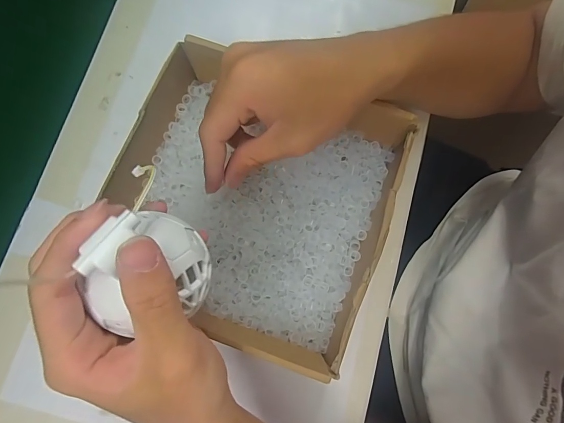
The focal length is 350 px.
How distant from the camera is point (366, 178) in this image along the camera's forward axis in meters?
0.307

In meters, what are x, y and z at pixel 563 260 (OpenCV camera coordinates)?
(0.200, 0.035, 0.247)

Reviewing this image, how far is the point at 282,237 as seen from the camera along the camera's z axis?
29.5 cm

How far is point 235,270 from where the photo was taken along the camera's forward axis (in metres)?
0.295

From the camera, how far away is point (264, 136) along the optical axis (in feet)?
0.735

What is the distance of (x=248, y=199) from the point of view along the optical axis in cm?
30.3

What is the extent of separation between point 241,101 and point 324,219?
135mm

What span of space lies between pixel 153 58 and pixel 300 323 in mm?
303

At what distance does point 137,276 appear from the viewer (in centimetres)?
13.7

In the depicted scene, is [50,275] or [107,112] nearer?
[50,275]

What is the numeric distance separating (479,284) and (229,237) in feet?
0.817

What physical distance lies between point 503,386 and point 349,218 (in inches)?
7.06

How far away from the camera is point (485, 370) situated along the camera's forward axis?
0.297m

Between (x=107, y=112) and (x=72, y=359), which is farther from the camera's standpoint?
(x=107, y=112)

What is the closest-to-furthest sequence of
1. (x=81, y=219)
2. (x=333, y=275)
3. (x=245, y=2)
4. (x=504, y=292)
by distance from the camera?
(x=81, y=219) < (x=333, y=275) < (x=504, y=292) < (x=245, y=2)

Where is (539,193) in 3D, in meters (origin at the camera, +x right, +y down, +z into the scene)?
(0.218, -0.015, 0.295)

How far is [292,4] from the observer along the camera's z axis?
0.369 m

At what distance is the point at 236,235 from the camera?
0.292 m

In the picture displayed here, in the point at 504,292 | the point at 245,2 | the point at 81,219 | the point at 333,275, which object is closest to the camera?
the point at 81,219

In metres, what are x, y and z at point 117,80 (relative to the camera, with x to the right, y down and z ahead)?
(-0.161, -0.129, 0.341)

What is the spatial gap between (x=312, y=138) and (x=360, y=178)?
0.320ft

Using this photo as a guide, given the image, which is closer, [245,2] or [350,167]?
[350,167]

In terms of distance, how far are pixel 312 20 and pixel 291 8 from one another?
0.086ft
